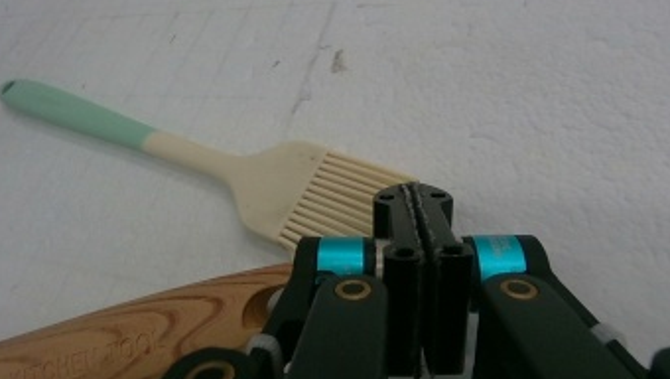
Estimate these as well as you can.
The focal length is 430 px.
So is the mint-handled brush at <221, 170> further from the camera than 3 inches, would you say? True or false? True
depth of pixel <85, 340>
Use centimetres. 11.2 centimetres
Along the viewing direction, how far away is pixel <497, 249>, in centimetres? 7.4 centimetres
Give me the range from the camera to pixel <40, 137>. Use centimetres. 18.6 centimetres
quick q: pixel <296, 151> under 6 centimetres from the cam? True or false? False
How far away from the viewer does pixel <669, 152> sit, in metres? 0.100 metres
